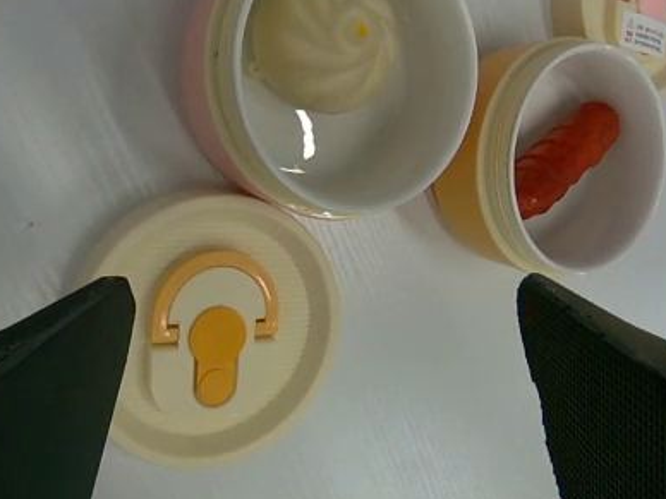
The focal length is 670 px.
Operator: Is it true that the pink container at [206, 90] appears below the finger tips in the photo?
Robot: No.
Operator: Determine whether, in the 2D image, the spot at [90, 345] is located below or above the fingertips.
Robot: Below.
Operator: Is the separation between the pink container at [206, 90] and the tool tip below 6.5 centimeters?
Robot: No.
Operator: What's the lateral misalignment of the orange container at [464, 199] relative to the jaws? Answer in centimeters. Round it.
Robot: Right by 7 centimeters.
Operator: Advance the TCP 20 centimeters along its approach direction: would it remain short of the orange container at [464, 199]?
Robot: No.
